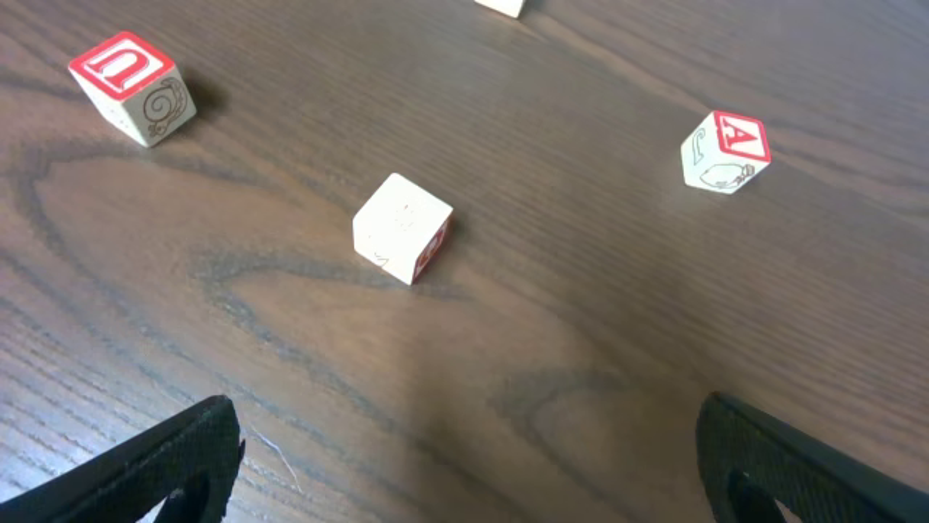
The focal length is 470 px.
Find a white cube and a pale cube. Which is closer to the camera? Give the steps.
White cube: pixel (127, 74), depth ≈ 19.5 cm
Pale cube: pixel (723, 151), depth ≈ 23.9 cm
Comparison: 19.5 < 23.9
Answer: white cube
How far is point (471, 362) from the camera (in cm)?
19.9
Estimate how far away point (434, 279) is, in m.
0.212
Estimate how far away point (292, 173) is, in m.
0.223
